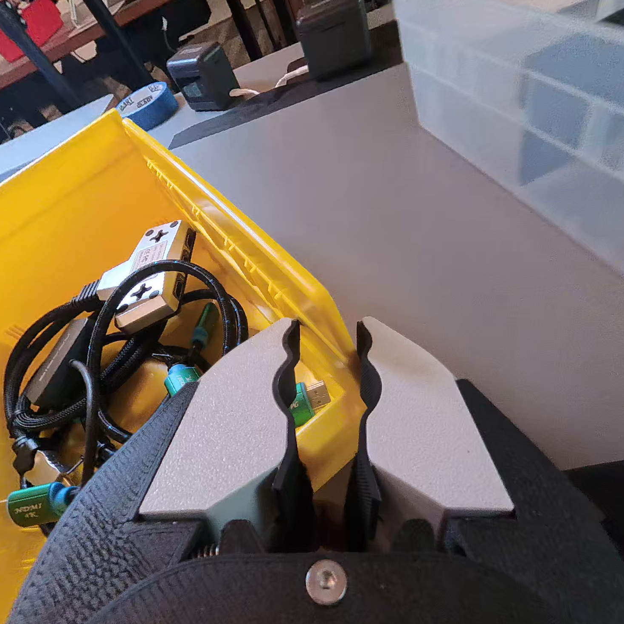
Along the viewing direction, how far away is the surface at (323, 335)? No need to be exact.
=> 5 inches
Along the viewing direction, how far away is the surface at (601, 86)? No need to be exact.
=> 6 inches
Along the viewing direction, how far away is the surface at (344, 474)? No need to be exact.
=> 6 inches
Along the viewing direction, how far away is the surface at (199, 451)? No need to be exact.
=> 3 inches
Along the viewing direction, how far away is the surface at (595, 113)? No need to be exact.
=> 6 inches
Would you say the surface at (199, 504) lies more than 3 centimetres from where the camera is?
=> Yes
